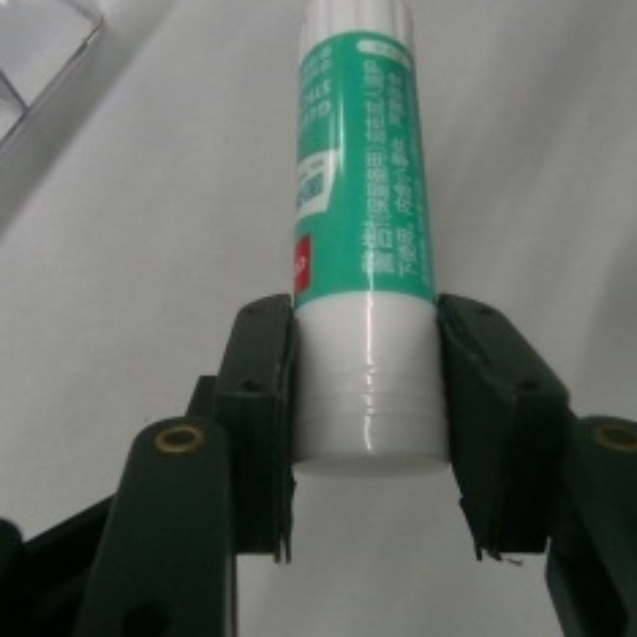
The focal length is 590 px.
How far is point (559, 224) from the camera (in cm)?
17.0
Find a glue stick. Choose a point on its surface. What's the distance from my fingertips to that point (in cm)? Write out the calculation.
Where the fingertips would meet: at (356, 349), depth ≈ 11.4 cm
Glue stick: at (371, 428), depth ≈ 7.5 cm
Ahead = object depth - fingertip depth = 7.5 - 11.4 = -3.9 cm
Right of the fingertips ≈ -0.1 cm
Down from the fingertips ≈ 0.8 cm
Total distance = sqrt(ahead^2 + right^2 + down^2) = sqrt((-3.9)^2 + (-0.1)^2 + 0.8^2) = 4.0 cm
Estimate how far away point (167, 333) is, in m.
0.161
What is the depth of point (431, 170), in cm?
17.6
